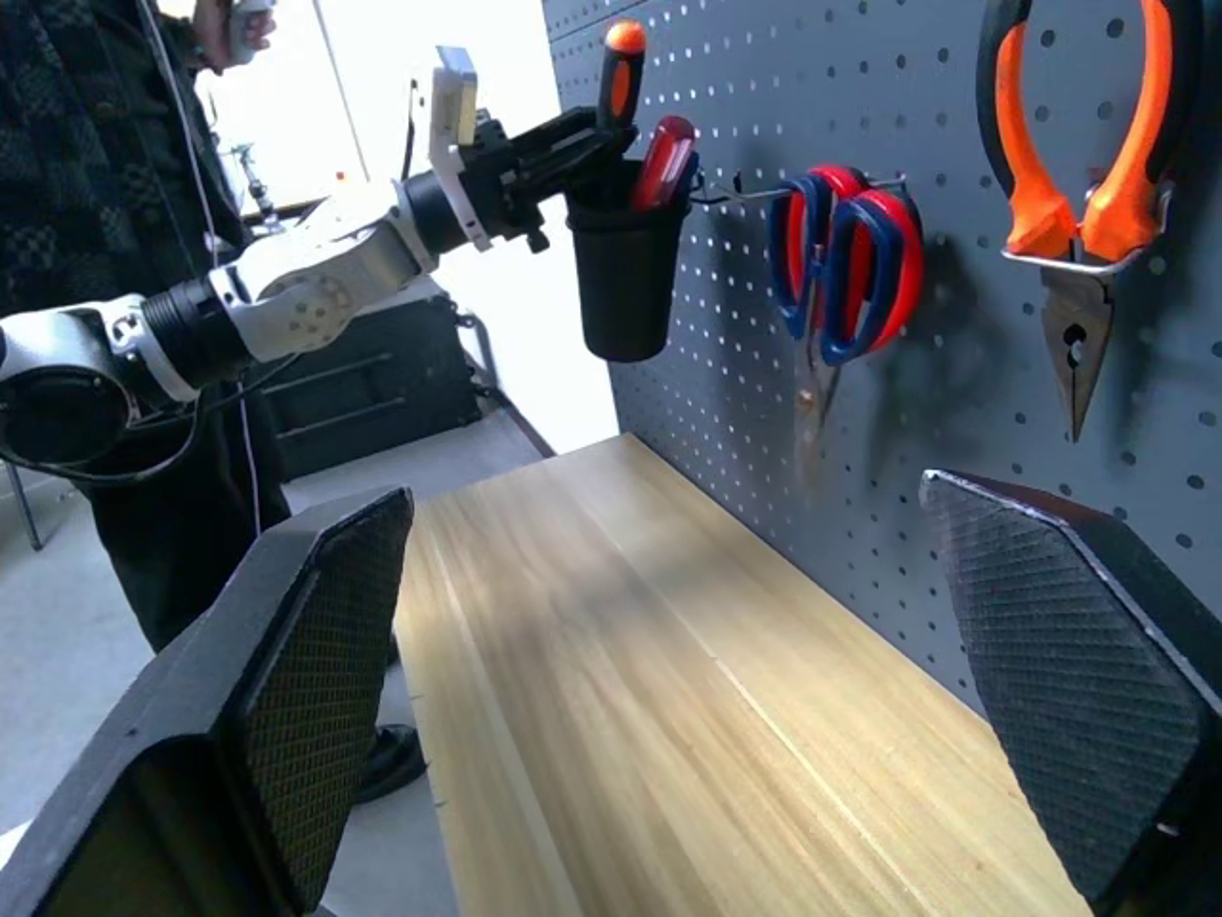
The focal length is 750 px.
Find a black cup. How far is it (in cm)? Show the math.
Pixel: (625, 249)
Edge pixels: (577, 261), (674, 261)
Apparent size = 674 - 577 = 97 px
True size ~ 5.8 cm
Distance from the camera = focal length * true size / apparent size = 750 * 5.8 / 97 = 44.8 cm
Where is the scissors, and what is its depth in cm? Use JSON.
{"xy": [846, 253], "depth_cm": 31.9}
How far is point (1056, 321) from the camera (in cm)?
25.1
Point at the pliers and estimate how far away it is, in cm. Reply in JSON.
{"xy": [1127, 209], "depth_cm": 21.4}
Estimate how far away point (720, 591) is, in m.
0.53
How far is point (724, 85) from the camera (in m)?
0.45
